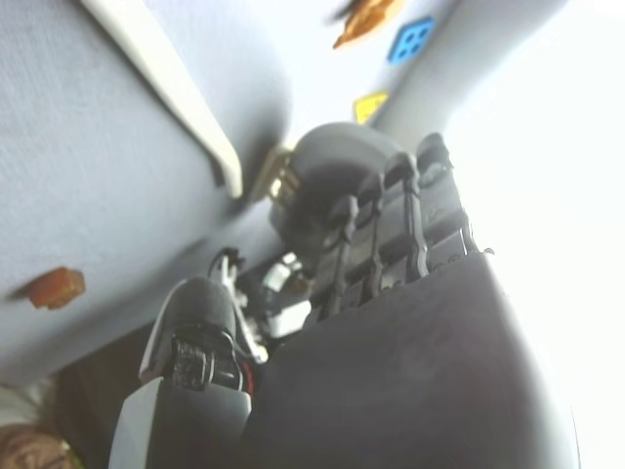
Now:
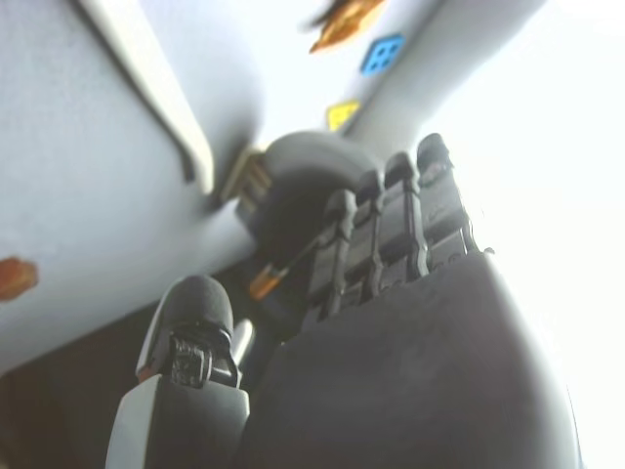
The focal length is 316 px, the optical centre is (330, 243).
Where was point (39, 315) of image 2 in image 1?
[88, 317]
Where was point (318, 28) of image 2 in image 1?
[342, 21]
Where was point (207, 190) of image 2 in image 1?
[237, 193]
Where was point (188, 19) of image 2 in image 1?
[209, 25]
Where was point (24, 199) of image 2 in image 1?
[66, 214]
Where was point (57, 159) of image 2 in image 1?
[92, 175]
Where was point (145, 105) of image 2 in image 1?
[172, 115]
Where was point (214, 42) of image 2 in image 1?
[236, 46]
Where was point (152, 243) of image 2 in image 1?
[188, 246]
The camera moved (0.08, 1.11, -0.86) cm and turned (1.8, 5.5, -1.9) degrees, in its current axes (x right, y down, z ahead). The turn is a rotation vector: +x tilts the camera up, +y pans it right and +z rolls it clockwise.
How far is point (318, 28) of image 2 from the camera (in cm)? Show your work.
Match in image 1: (342, 21)
Lens distortion: small
With the camera's turn undone = (342, 21) rotated by (-1.8, -5.5, 1.9) degrees = (319, 36)
Parallax in y = 36 - 28 = 8 px, too small to triangulate
Depth ≈ 27.4 cm
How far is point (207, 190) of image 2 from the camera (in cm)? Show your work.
Match in image 1: (237, 193)
Lens distortion: small
With the camera's turn undone = (237, 193) rotated by (-1.8, -5.5, 1.9) degrees = (205, 198)
Parallax in y = 198 - 190 = 8 px, too small to triangulate
Depth ≈ 38.5 cm
